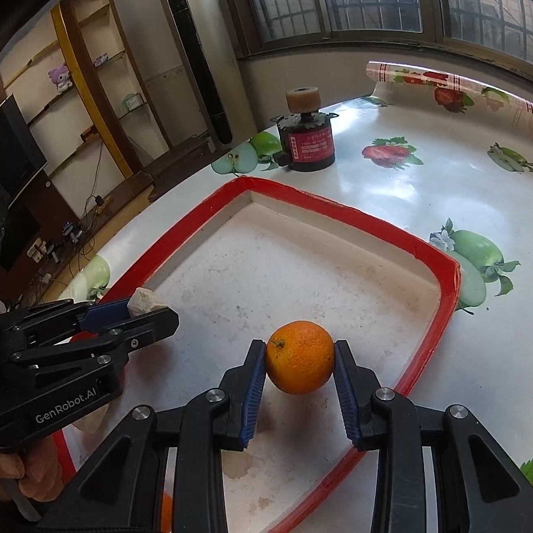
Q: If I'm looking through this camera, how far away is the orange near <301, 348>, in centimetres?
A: 10.6 cm
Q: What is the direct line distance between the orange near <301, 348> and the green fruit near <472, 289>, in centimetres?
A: 13.0 cm
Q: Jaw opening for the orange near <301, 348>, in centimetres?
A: 3.0 cm
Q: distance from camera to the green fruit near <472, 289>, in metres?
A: 0.147 m
